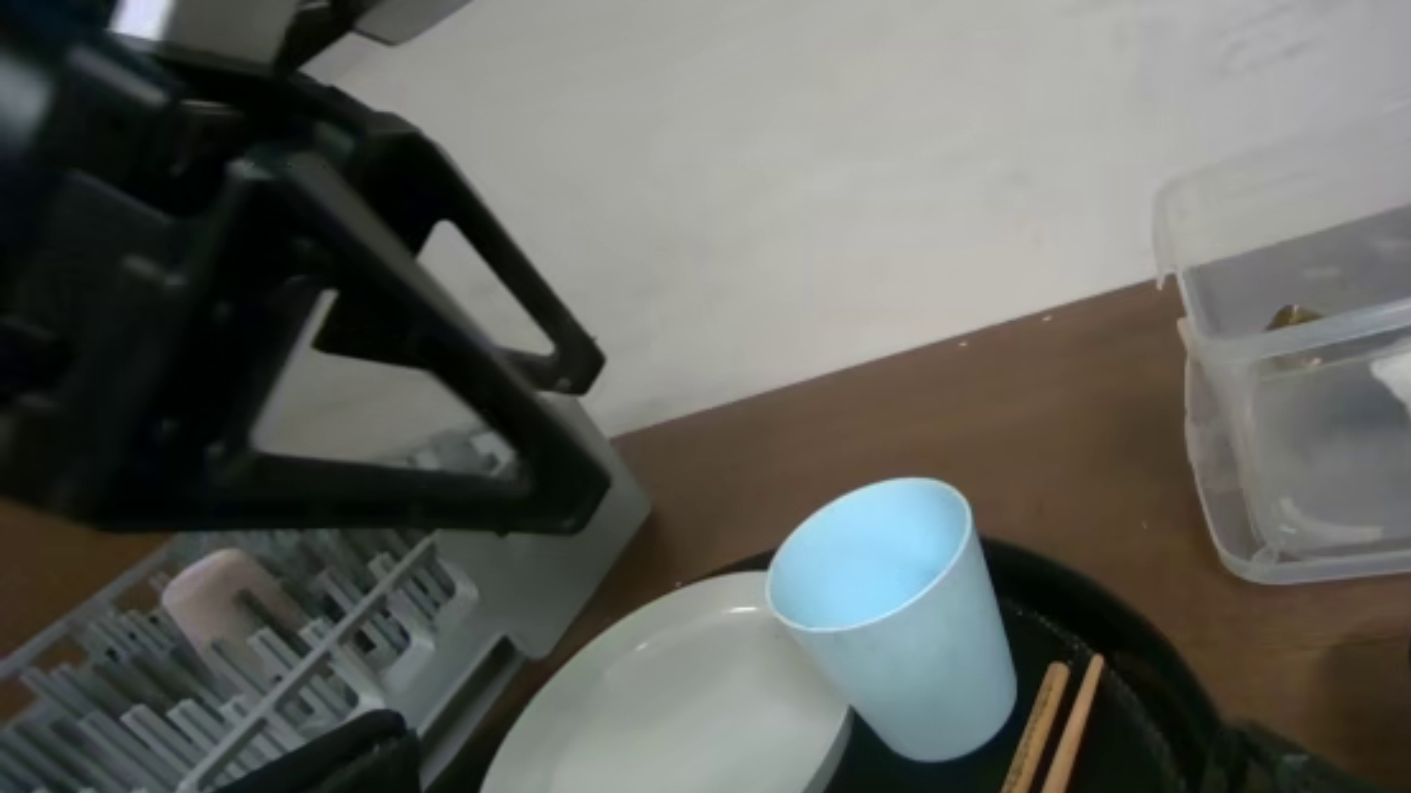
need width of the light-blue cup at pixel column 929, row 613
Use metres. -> about 0.066 m
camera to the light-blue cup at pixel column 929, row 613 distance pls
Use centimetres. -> about 25.8 cm
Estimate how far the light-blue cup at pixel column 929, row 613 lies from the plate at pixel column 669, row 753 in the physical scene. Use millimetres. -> about 175 mm
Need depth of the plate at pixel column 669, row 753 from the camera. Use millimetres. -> about 373 mm
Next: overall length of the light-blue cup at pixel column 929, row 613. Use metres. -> about 0.101 m
